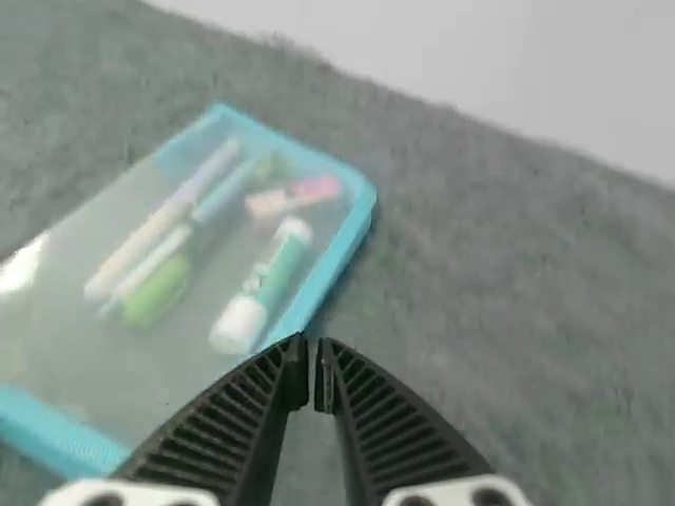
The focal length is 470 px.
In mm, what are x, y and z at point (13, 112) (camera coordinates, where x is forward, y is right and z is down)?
(284, -200, -84)

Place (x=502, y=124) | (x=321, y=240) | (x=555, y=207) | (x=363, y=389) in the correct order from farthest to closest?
(x=502, y=124), (x=555, y=207), (x=321, y=240), (x=363, y=389)

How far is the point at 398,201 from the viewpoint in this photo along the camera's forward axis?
0.329 metres

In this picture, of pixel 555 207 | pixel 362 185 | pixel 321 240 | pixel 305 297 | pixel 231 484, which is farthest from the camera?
pixel 555 207

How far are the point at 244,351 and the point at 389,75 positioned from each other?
290mm

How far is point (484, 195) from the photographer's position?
1.171 feet

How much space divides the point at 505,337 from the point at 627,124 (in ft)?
0.851

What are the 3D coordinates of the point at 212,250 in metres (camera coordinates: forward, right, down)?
(0.264, -0.075, -0.002)

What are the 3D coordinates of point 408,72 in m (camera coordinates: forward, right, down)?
(0.413, 0.053, -0.157)

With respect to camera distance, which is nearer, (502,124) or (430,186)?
(430,186)

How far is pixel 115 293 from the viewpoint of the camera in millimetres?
234

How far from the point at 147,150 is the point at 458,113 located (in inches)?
10.19

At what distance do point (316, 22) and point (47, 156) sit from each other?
0.243 meters

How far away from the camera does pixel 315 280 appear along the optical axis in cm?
26.3

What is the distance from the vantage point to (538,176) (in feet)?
1.275

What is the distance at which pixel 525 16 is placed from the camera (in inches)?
14.69

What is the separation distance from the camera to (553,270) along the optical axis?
1.066 ft

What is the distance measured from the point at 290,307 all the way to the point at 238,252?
0.151 feet

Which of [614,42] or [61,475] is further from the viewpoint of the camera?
[614,42]

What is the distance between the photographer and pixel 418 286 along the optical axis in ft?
0.946

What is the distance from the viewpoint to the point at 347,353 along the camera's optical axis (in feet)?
0.396

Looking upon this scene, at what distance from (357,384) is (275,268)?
0.536ft

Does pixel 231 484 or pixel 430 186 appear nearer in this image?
pixel 231 484
